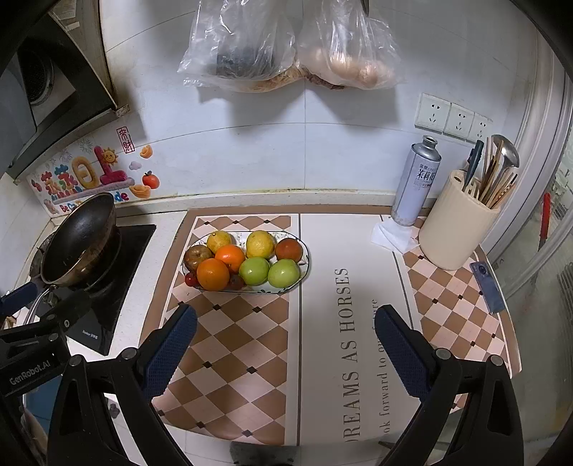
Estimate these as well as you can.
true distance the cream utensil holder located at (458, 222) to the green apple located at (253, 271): 44 cm
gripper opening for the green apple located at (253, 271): 6 cm
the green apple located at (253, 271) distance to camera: 41 cm
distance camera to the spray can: 40 cm
